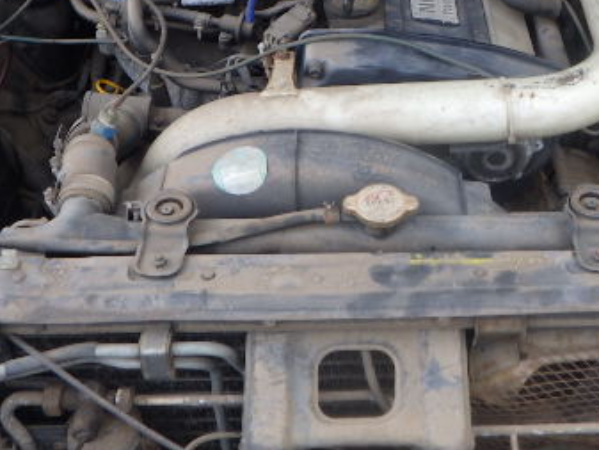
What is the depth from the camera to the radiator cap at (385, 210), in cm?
89.5
